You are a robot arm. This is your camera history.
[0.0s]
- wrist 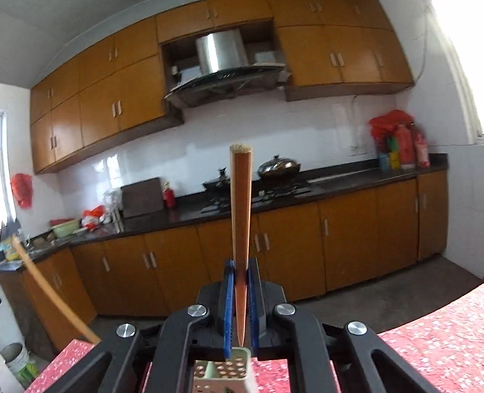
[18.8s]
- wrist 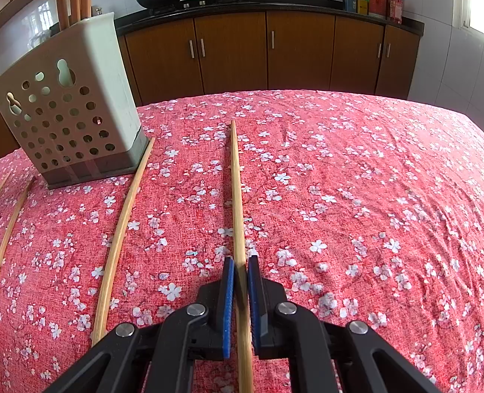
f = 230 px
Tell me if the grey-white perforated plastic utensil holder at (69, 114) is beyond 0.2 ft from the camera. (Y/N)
Y.
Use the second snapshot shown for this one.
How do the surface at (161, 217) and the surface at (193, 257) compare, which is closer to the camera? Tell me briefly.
That's the surface at (193, 257).
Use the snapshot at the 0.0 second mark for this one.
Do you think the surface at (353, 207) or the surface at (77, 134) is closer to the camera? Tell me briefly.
The surface at (353, 207) is in front.
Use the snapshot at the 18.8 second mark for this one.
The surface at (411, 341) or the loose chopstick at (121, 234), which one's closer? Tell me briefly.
Looks like the surface at (411, 341).
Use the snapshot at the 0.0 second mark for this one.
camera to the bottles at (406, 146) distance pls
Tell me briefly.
I'd estimate 4.7 ft.
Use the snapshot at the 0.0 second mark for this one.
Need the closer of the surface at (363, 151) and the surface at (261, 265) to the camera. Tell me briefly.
Going with the surface at (261, 265).
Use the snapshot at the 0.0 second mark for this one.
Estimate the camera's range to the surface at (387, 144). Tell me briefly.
It's roughly 5.5 ft from the lens.
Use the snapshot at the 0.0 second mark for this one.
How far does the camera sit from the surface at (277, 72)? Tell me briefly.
It's 4.6 ft away.
